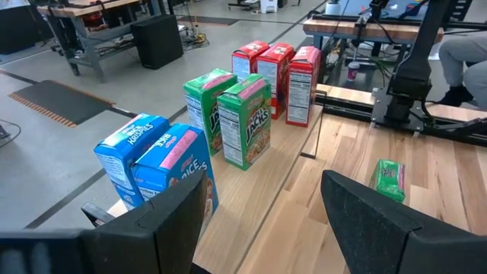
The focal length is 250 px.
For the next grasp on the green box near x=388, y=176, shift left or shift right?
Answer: Going by the photo, right.
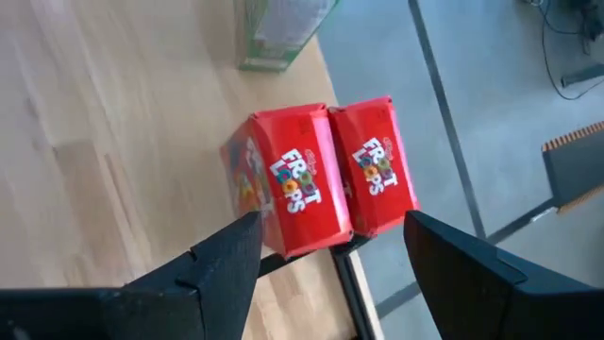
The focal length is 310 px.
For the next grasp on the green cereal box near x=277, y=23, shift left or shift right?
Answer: Going by the photo, left.
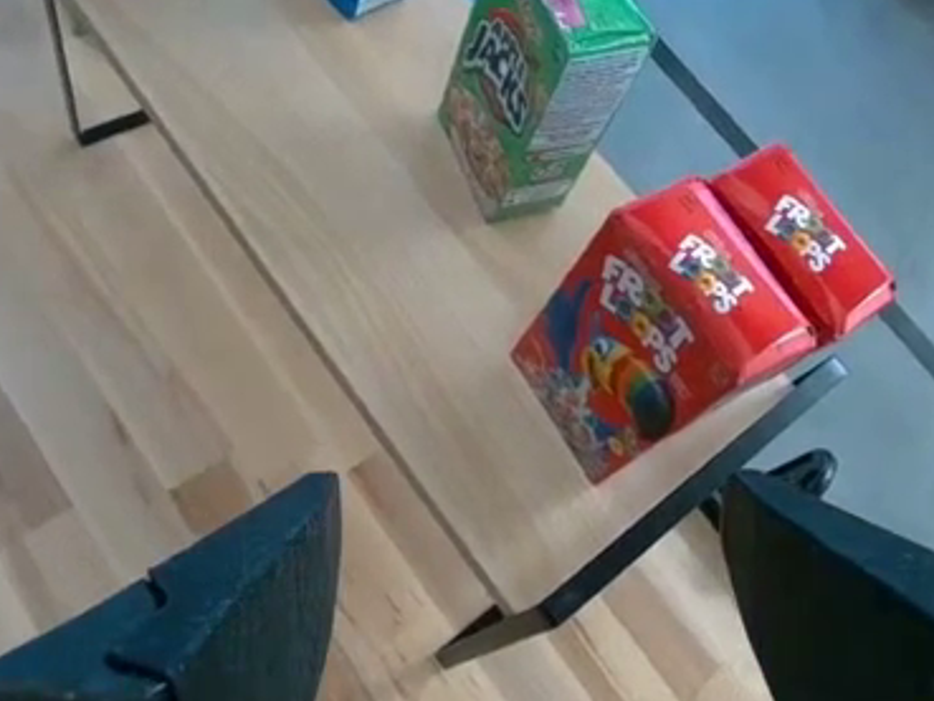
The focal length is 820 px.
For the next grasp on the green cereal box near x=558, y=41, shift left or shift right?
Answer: Going by the photo, right.
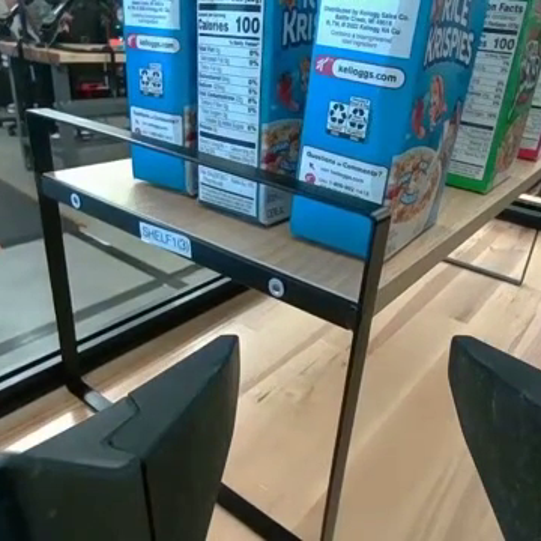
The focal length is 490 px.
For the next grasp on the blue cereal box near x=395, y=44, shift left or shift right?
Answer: Going by the photo, right.
